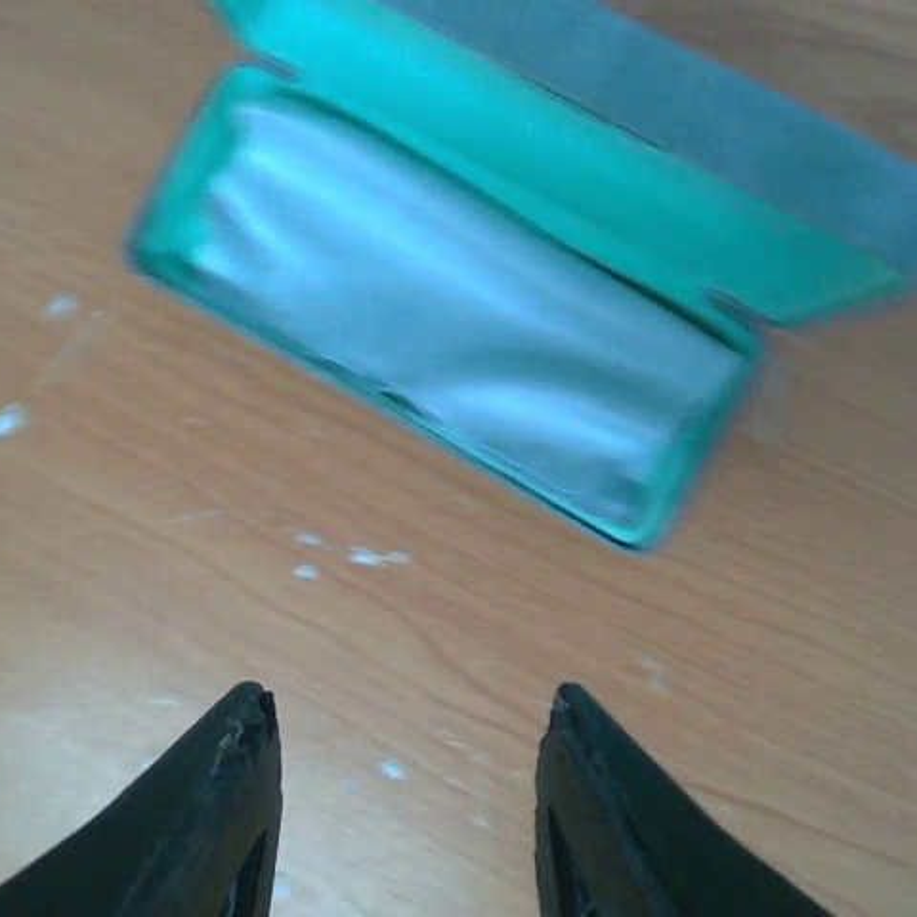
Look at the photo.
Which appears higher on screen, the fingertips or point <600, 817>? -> The fingertips.
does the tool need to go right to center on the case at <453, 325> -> Yes.
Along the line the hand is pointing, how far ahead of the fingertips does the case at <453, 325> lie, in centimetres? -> ~13.0 centimetres.
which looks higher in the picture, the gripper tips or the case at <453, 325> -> The case at <453, 325>.
